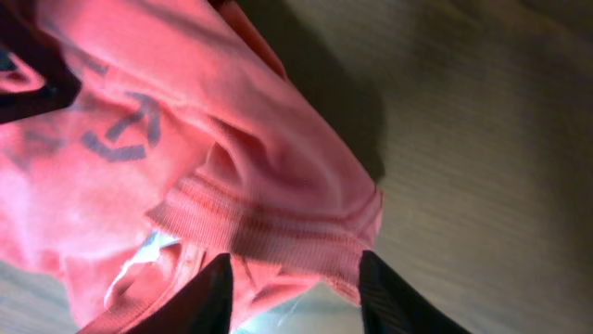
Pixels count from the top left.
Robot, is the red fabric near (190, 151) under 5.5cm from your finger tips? No
